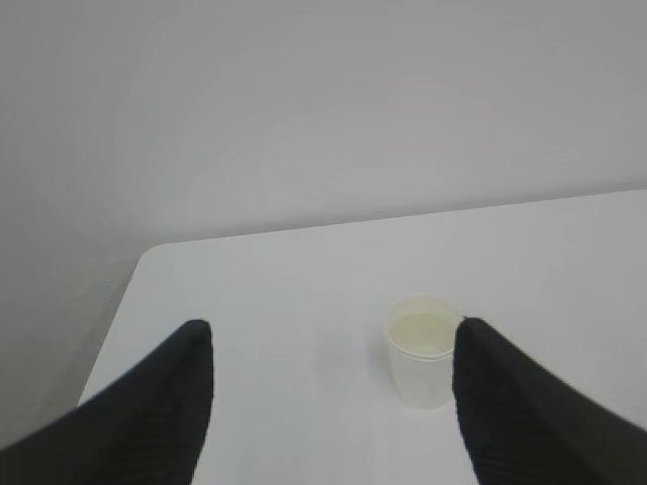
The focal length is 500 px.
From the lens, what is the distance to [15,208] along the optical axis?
0.69 metres

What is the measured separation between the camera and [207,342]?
4.31 inches

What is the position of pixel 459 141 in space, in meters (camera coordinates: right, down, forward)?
(0.176, -0.110, 0.648)

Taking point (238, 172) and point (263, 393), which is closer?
point (263, 393)

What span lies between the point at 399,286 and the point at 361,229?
0.12 meters

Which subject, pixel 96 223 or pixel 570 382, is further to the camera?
pixel 96 223

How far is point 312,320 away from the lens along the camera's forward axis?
55.9 cm

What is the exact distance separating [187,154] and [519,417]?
0.61m

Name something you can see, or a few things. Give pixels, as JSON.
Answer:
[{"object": "paper cup", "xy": [424, 349]}]

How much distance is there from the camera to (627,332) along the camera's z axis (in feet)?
1.63

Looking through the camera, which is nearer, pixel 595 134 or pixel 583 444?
pixel 583 444

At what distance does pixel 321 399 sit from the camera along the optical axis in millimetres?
475

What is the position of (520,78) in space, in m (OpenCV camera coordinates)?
(0.233, -0.175, 0.593)

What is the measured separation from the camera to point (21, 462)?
0.07 meters

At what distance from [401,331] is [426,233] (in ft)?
0.73

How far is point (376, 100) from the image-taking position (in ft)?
1.99

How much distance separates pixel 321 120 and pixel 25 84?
0.35 meters

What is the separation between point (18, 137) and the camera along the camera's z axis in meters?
0.62
